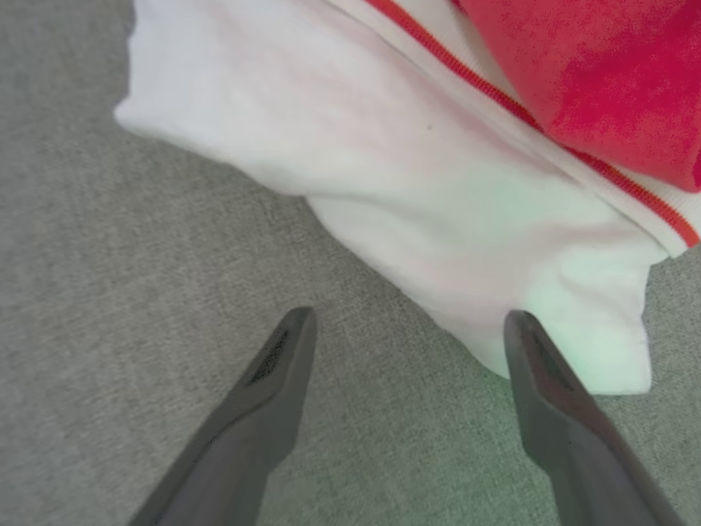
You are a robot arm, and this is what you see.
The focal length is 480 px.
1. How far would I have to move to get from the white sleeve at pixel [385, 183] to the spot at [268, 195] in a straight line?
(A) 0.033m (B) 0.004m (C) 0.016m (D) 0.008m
(A)
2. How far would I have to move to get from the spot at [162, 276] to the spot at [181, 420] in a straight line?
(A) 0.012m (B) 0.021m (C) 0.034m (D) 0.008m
(C)
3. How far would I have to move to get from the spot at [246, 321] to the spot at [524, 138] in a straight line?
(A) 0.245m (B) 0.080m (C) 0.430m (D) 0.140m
(B)
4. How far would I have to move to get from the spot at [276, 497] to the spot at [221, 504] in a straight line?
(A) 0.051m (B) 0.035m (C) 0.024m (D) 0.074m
(A)
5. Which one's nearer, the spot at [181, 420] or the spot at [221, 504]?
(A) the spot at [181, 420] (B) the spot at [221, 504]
(B)
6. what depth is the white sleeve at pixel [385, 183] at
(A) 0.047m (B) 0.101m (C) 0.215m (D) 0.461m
(B)
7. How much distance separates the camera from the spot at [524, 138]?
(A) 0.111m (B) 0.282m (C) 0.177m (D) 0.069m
(A)
